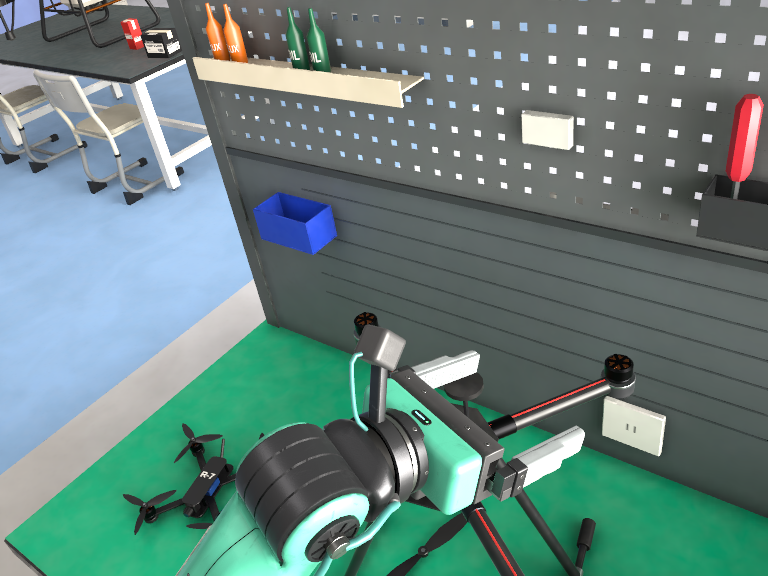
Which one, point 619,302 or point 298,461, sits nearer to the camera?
point 298,461

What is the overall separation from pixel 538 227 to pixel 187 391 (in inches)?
35.46

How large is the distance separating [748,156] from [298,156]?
0.782 m

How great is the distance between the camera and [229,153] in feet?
4.709

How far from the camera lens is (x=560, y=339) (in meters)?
1.180

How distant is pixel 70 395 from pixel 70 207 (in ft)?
5.964

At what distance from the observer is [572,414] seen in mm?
1266

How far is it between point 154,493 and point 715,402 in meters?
1.009

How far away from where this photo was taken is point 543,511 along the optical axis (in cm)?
119.7

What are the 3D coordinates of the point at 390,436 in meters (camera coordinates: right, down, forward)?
(0.005, 0.103, 0.488)

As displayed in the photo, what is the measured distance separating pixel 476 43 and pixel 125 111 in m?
3.751

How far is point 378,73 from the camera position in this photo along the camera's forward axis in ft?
3.554

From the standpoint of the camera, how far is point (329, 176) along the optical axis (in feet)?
4.234

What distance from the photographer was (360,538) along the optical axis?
45.2 cm

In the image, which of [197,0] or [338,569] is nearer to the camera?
[338,569]

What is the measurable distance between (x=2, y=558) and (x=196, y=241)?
186.1cm

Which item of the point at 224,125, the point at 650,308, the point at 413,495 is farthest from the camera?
the point at 224,125

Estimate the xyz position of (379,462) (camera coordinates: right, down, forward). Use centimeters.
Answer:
(-0.3, 11.9, 48.0)

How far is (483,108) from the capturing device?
3.329 feet

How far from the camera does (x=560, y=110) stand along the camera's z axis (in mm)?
943

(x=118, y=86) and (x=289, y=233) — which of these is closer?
(x=289, y=233)

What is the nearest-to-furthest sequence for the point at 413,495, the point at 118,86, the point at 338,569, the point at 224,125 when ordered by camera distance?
the point at 413,495 < the point at 338,569 < the point at 224,125 < the point at 118,86

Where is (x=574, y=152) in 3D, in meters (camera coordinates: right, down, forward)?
(0.262, -0.186, 0.966)
